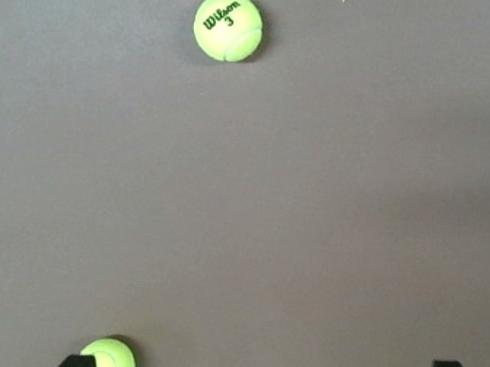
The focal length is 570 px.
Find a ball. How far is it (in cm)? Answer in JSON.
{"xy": [229, 25], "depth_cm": 55.0}
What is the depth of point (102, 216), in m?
0.661
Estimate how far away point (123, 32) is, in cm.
61.4
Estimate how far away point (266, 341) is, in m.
0.690
